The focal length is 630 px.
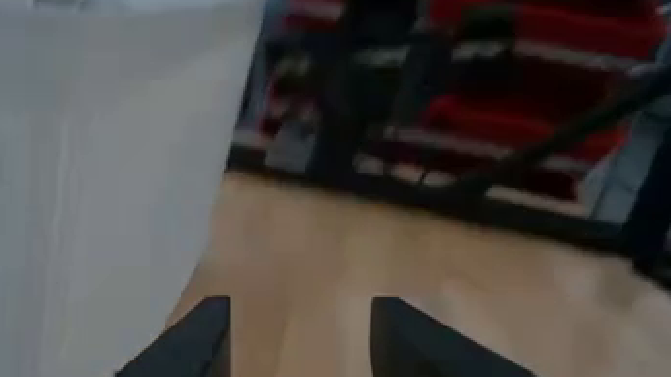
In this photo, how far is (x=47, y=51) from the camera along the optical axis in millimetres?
140

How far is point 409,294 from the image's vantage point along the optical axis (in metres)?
0.541

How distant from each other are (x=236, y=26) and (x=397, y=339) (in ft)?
0.920

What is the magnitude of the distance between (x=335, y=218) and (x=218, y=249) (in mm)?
172

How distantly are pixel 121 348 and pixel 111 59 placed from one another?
0.172 meters

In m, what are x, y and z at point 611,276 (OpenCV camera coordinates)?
(0.284, 0.093, 0.697)

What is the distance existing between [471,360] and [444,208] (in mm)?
691

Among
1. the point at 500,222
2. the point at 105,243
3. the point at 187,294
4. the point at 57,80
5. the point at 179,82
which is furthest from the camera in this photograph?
the point at 500,222

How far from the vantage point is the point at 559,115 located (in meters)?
2.302

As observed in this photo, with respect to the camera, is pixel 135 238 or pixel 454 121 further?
pixel 454 121

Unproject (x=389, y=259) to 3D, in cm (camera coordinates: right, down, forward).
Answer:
(4.9, 6.7, 60.4)

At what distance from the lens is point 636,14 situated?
2263mm

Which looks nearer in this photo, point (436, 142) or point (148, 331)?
point (148, 331)

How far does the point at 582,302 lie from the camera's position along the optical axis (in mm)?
610

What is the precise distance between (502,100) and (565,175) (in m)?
0.335

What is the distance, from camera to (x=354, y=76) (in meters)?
0.475

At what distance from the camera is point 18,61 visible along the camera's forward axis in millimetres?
138

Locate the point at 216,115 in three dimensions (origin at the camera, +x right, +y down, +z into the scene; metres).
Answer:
(-0.071, -0.043, 0.372)

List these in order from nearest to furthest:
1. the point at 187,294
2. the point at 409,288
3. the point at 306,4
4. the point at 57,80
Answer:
the point at 57,80, the point at 187,294, the point at 409,288, the point at 306,4

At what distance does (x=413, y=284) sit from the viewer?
22.04 inches

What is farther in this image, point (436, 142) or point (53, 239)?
point (436, 142)

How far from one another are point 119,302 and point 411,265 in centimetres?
38.4

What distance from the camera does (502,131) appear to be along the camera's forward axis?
86.57 inches
